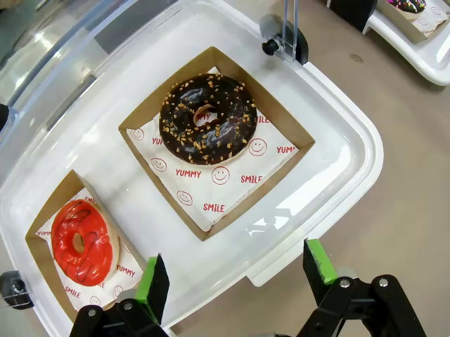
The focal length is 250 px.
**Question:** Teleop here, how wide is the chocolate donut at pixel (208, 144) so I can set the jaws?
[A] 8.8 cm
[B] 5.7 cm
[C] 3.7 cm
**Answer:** [A] 8.8 cm

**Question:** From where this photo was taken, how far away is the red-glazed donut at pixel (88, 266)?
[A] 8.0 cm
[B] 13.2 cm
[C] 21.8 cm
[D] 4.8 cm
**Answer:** [C] 21.8 cm

